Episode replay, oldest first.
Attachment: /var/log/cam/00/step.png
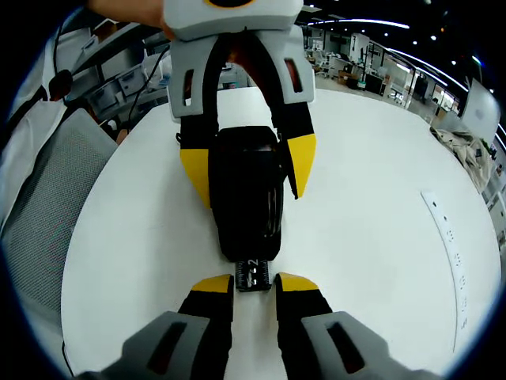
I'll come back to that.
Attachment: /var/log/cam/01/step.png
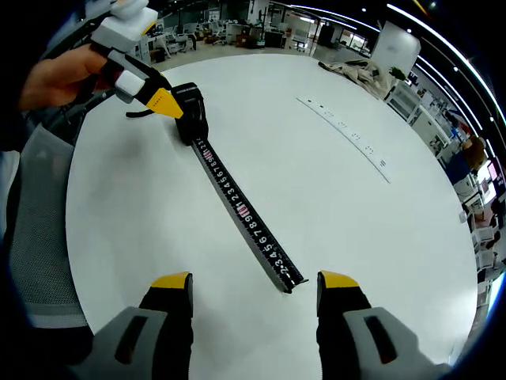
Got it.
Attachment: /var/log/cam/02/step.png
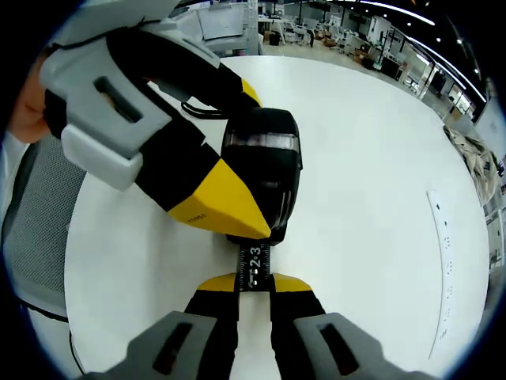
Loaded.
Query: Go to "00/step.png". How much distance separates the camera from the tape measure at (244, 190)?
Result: 9.0 cm.
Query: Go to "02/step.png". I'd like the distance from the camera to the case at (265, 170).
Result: 7.7 cm.
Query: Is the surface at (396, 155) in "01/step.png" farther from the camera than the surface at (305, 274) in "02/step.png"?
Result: Yes.
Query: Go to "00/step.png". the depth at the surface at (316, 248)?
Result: 13.7 cm.
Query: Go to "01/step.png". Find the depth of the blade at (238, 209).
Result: 19.2 cm.
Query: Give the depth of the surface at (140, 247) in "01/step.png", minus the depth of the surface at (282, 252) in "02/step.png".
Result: 2.8 cm.
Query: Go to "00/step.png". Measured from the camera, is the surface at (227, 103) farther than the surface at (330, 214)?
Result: Yes.
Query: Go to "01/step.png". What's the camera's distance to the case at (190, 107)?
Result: 19.8 cm.
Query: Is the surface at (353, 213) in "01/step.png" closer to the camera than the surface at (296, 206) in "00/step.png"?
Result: No.
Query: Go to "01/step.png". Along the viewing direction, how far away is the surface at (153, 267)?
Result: 15.4 cm.
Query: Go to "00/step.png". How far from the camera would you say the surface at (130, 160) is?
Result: 23.7 cm.
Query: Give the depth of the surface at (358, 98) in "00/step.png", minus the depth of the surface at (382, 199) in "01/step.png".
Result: 17.9 cm.
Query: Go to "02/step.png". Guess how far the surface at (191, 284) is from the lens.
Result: 12.0 cm.
